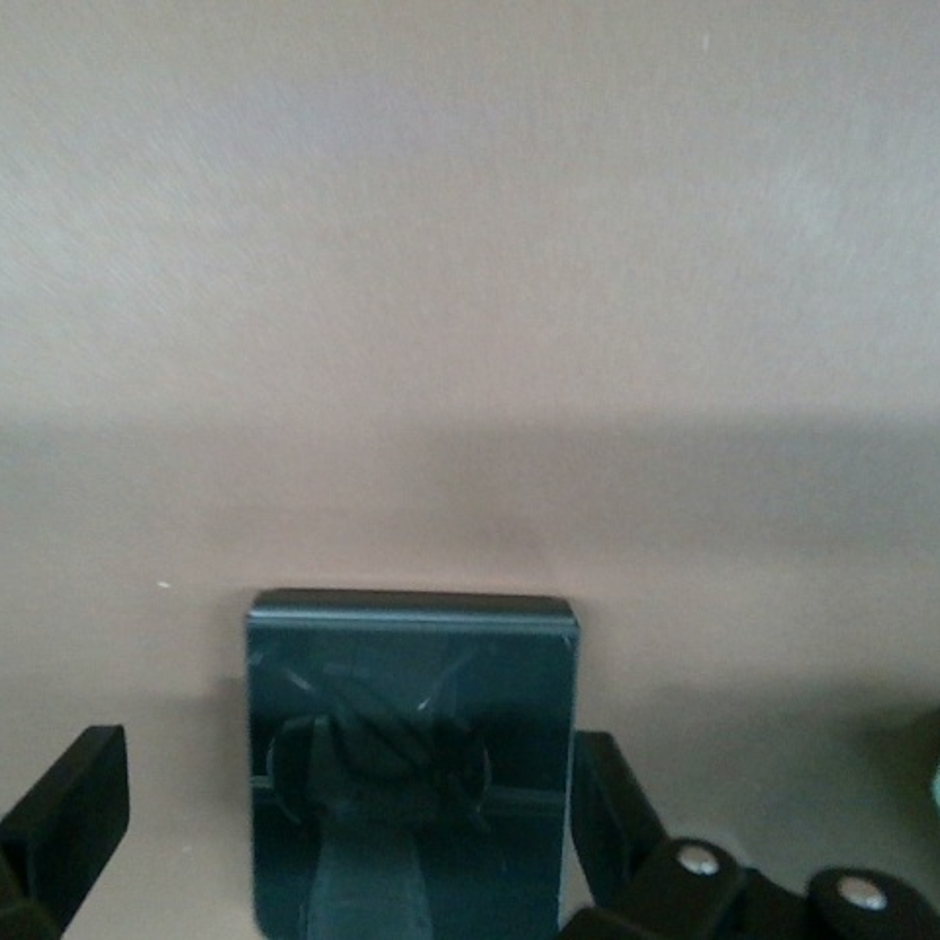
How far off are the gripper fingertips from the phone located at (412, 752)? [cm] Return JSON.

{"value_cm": 1.2}

